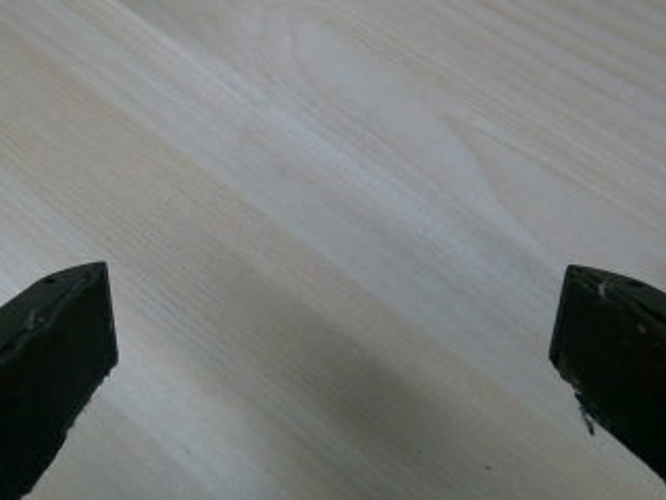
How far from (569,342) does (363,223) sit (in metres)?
0.085

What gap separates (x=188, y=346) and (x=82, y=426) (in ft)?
0.138

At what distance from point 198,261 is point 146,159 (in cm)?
4.4

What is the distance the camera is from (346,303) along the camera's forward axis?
153mm

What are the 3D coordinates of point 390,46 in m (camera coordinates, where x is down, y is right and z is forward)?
(-0.079, 0.022, 0.177)

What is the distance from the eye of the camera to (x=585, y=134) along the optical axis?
172mm

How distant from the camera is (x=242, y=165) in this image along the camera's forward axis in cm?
16.3

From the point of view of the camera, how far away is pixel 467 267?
158 mm

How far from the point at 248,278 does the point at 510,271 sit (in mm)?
89

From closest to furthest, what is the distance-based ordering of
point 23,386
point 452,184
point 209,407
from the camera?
point 23,386 < point 209,407 < point 452,184

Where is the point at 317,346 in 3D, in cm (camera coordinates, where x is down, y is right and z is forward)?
(3.2, -0.5, 14.9)

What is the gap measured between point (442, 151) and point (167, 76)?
4.27 inches

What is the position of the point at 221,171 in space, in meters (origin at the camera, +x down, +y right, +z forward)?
(-0.028, -0.041, 0.162)

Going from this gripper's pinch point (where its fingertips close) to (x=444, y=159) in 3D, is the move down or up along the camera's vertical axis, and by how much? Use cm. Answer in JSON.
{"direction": "up", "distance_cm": 3.9}

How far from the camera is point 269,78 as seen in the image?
0.172 metres

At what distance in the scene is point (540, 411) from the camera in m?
0.148

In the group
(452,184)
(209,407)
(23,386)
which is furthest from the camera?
(452,184)

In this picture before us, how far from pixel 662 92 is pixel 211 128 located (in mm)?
167

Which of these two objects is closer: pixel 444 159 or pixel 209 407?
pixel 209 407

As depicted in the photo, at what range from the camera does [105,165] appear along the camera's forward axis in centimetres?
16.1

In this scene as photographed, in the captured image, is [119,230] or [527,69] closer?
[119,230]

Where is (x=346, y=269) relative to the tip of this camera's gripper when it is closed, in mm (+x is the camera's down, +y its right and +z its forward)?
(0, 6, 43)

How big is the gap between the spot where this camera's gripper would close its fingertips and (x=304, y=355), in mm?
46

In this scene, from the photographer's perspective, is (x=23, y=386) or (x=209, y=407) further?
(x=209, y=407)

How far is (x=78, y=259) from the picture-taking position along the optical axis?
152 millimetres

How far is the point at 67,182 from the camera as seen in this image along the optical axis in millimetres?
159

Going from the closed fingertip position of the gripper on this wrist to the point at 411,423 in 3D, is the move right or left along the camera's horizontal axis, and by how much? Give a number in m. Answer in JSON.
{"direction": "right", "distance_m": 0.026}
